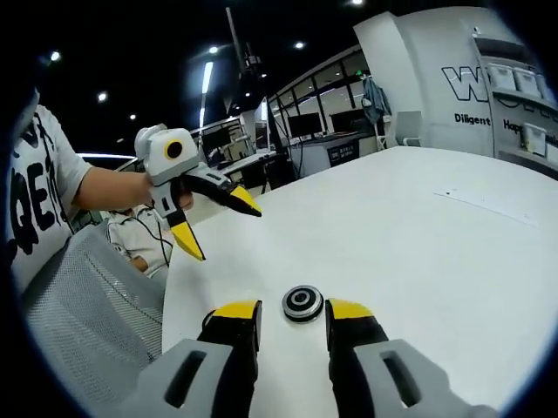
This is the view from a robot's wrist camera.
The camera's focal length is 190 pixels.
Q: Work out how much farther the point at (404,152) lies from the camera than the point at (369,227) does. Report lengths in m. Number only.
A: 0.43
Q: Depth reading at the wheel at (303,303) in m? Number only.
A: 0.17
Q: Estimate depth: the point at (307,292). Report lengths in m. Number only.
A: 0.18
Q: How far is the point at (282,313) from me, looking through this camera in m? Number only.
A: 0.19
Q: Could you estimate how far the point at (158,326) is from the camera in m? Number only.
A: 0.19
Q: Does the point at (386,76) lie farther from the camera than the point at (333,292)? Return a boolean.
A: true
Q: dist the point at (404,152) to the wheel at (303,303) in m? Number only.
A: 0.86
